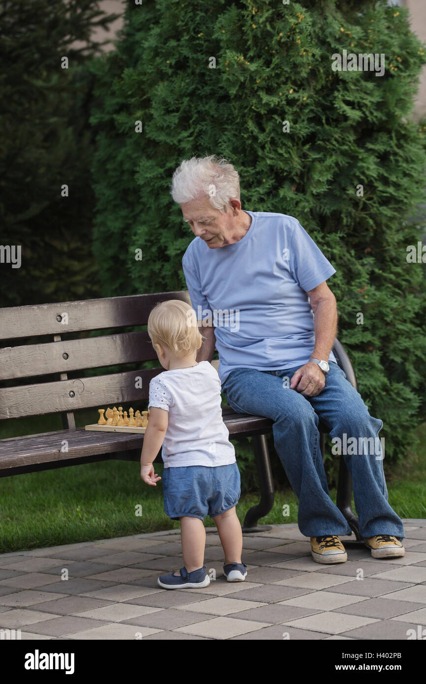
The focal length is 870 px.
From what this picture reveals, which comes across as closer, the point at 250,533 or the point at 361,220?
the point at 250,533

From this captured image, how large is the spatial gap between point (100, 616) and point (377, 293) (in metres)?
2.69

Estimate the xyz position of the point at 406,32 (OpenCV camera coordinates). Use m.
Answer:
(1.13, -1.81, 5.06)

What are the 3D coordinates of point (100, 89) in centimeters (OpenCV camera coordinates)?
(-88, -197, 677)

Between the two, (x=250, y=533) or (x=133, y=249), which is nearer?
(x=250, y=533)

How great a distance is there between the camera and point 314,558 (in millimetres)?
3518

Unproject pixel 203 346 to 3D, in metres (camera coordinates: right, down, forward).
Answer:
(-0.04, 0.02, 3.98)

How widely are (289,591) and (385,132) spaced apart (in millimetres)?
2956

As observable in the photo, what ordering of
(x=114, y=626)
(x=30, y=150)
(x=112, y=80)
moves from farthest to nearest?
1. (x=30, y=150)
2. (x=112, y=80)
3. (x=114, y=626)

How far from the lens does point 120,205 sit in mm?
6703

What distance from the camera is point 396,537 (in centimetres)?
355

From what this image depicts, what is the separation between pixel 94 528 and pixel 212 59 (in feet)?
8.79

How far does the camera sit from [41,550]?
4.09m

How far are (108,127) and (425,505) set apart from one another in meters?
4.05

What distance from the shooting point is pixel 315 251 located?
3.83 metres

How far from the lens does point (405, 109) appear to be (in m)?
4.96

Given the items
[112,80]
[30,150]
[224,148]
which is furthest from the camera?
[30,150]

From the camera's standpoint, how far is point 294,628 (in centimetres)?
268

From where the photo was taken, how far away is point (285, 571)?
342 cm

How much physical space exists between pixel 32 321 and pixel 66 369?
26 cm

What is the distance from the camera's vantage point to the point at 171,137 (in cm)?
519

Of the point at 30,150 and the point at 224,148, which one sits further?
the point at 30,150

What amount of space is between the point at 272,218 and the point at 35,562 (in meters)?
1.86
